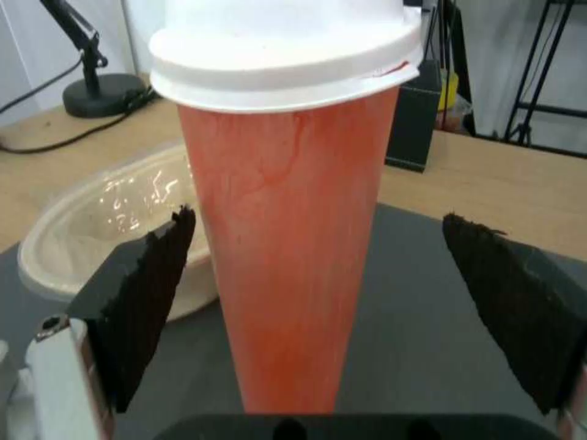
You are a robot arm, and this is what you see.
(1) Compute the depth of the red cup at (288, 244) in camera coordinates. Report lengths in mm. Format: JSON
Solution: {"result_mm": 99}
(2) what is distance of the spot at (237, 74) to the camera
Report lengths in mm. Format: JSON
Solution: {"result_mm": 72}
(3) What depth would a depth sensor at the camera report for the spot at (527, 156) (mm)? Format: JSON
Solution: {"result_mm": 474}
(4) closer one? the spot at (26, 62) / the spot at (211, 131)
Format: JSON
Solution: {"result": "spot at (211, 131)"}
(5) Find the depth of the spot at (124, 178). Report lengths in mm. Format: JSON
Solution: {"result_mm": 273}
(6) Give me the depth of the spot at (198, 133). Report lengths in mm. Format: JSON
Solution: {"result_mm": 91}
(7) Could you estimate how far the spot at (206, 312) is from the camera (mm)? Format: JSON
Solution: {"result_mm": 262}
